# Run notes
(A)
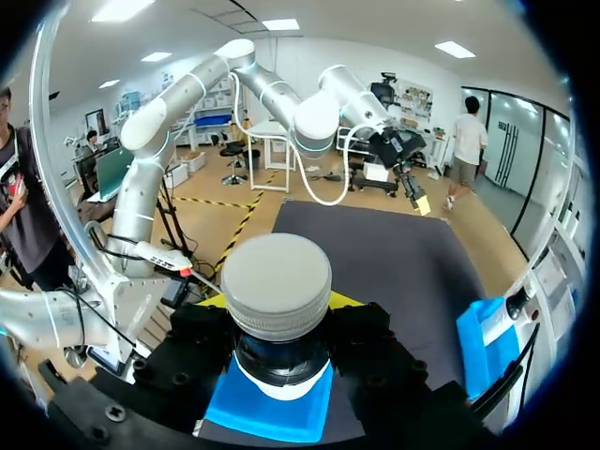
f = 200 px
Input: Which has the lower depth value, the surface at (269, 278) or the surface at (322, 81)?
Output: the surface at (269, 278)
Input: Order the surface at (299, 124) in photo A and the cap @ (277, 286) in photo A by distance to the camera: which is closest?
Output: the cap @ (277, 286) in photo A
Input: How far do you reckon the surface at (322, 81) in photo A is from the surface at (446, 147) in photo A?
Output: about 4.80 m
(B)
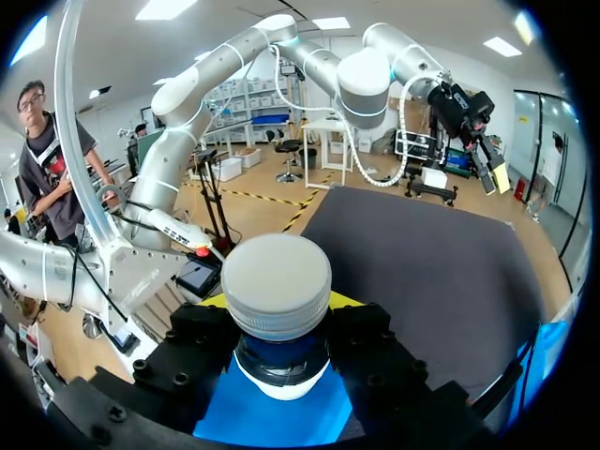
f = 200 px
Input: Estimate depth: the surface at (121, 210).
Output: about 0.34 m
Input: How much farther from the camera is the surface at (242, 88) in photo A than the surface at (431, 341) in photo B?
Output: 3.27 m
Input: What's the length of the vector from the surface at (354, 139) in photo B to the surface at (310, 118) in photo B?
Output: about 1.04 m
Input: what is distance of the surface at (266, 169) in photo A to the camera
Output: about 2.88 m
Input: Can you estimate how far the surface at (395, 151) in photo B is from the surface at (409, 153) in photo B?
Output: about 0.36 m
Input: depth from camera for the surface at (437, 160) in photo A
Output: about 3.46 m
